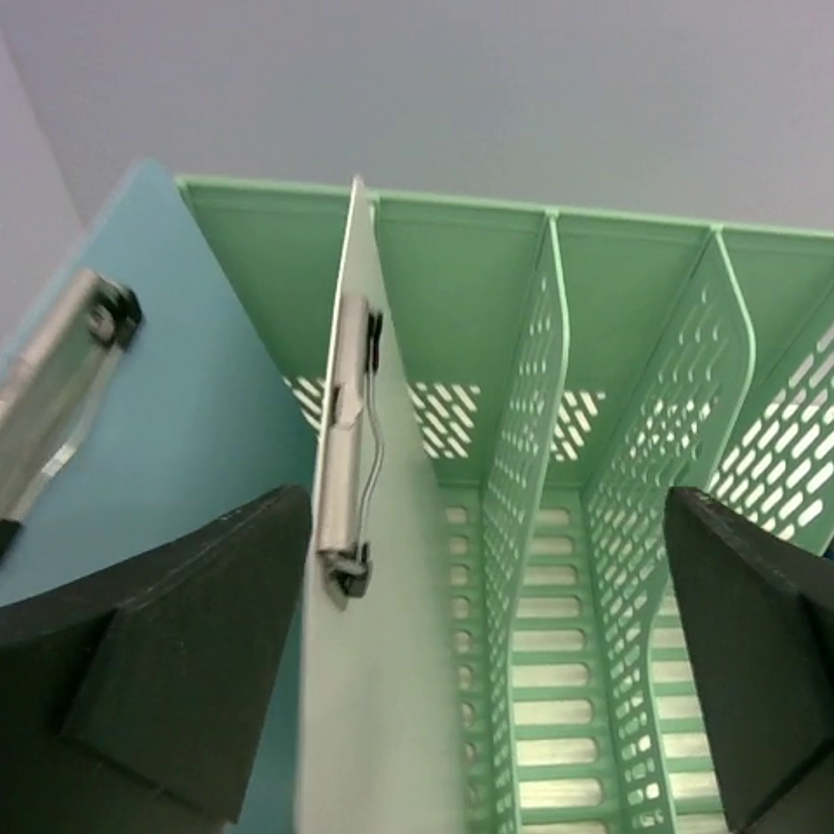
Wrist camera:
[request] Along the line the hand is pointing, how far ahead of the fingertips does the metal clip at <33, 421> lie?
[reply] 3.9 centimetres or so.
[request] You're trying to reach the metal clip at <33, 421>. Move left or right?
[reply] Left.
